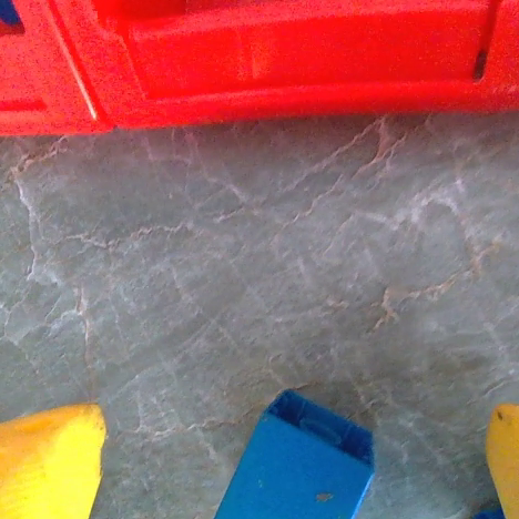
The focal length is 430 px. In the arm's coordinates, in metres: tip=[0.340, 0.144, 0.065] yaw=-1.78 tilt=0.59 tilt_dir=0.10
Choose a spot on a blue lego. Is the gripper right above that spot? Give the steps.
Blue lego: at (304, 474)
Spot straight below the gripper: (326, 387)
Offset right in the image ≈ -0.003 m
Offset up in the image ≈ -0.016 m
Image right, in the arm's axes = (cos(yaw), sin(yaw)) = (cos(-1.78), sin(-1.78)) = (-0.208, -0.978)
Image up, in the arm's axes = (-sin(yaw), cos(yaw)) = (0.978, -0.208)
Move = offset right × image right + offset up × image up = -0.003 × (-0.208, -0.978) + (-0.016) × (0.978, -0.208) = (-0.015, 0.006) m
Target = tip + move = (0.340, 0.144) + (-0.015, 0.006) = (0.325, 0.150) m
Distance to move = √((-0.015)² + 0.006²) = 0.016 m
Lined up (within 0.02 m)? 0.016 < 0.02, so yes
